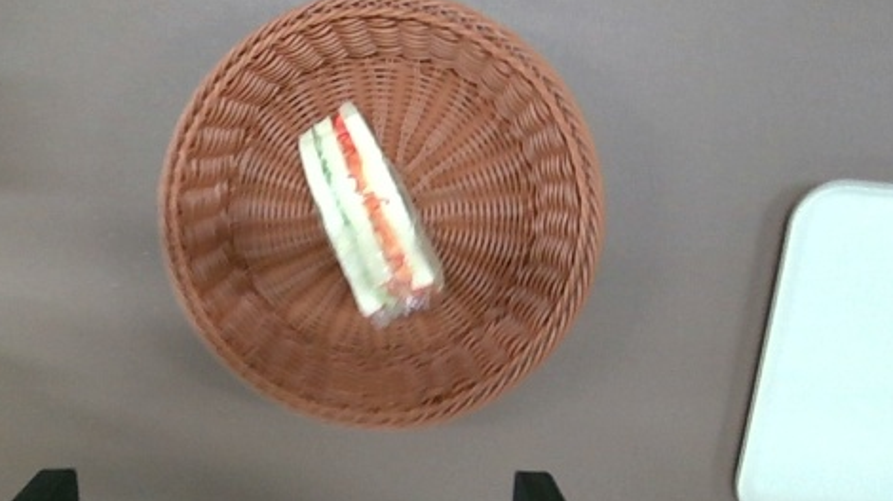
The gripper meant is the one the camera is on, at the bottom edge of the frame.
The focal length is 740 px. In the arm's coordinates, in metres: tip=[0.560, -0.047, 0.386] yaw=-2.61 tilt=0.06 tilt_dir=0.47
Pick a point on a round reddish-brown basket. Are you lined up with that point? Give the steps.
Round reddish-brown basket: pixel (221, 293)
Going straight down, the gripper lands at: (360, 260)
Gap right in the picture ≈ -0.104 m
Gap up in the picture ≈ -0.041 m
Picture right, in the arm's axes = (cos(yaw), sin(yaw)) = (cos(-2.61), sin(-2.61)) = (-0.862, -0.507)
Picture up, in the arm's axes = (-sin(yaw), cos(yaw)) = (0.507, -0.862)
Move = gap right · picture right + gap up · picture up = -0.104 · (-0.862, -0.507) + (-0.041) · (0.507, -0.862) = (0.069, 0.088) m
Goal = tip + move = (0.560, -0.047) + (0.069, 0.088) = (0.629, 0.041) m
Length of the move = √(0.069² + 0.088²) = 0.112 m
Lined up (within 0.02 m)? 0.112 ≥ 0.02, so no
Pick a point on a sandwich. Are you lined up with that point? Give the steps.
Sandwich: pixel (367, 213)
Going straight down, the gripper lands at: (360, 260)
Gap right in the picture ≈ 0.004 m
Gap up in the picture ≈ 0.024 m
Picture right, in the arm's axes = (cos(yaw), sin(yaw)) = (cos(-2.61), sin(-2.61)) = (-0.862, -0.507)
Picture up, in the arm's axes = (-sin(yaw), cos(yaw)) = (0.507, -0.862)
Move = gap right · picture right + gap up · picture up = 0.004 · (-0.862, -0.507) + 0.024 · (0.507, -0.862) = (0.009, -0.023) m
Goal = tip + move = (0.560, -0.047) + (0.009, -0.023) = (0.569, -0.070) m
Length of the move = √(0.009² + (-0.023)²) = 0.025 m
Lined up (within 0.02 m)? 0.025 ≥ 0.02, so no
